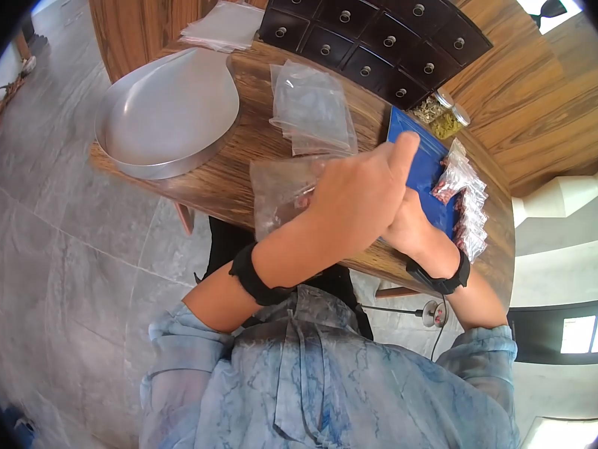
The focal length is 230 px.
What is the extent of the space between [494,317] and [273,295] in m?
0.327

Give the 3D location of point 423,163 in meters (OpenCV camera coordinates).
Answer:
(0.282, -0.142, 0.457)

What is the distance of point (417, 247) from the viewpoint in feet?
0.832

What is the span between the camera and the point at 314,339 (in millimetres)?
248

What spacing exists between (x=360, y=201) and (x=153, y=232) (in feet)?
3.382

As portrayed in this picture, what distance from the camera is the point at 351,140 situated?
0.381 meters

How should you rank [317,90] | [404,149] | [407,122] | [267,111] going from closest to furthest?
[404,149] → [267,111] → [317,90] → [407,122]

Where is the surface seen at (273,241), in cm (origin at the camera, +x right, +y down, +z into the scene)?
(-2.3, 1.5, 20.6)

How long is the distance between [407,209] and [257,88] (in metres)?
0.329

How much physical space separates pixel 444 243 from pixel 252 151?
0.989 ft

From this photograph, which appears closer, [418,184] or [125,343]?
[418,184]

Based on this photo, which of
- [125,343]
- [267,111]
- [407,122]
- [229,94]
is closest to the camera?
[229,94]

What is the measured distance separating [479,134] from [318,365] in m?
0.971

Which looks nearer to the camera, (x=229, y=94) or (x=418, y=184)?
(x=229, y=94)

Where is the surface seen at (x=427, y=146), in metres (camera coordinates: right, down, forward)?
(0.296, -0.186, 0.454)

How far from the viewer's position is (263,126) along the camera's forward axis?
348 mm

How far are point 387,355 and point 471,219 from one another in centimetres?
35.4

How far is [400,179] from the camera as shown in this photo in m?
0.166

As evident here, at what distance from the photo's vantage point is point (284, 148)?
354 millimetres

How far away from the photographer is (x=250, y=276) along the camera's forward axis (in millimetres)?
207

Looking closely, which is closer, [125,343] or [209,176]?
[209,176]

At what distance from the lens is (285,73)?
1.204 feet

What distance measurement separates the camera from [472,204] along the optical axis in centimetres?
40.2
